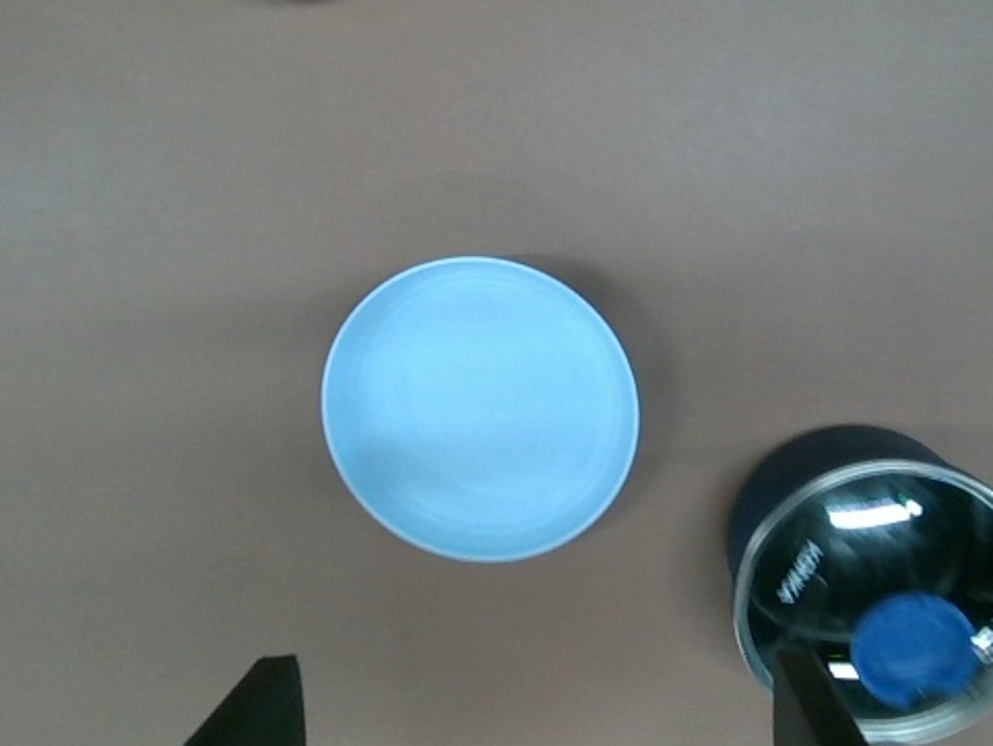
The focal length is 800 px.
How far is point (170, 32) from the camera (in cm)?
47.7
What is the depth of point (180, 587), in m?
0.557
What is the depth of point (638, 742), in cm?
56.5
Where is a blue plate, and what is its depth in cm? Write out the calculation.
Pixel: (484, 418)
Edge pixels: (323, 410), (636, 410)
Size in the image = 636 - 323 = 313 px
True size ≈ 19.4 cm
Distance from the camera = focal length · true size / size in the image = 800 · 19.4 / 313 = 49.6 cm
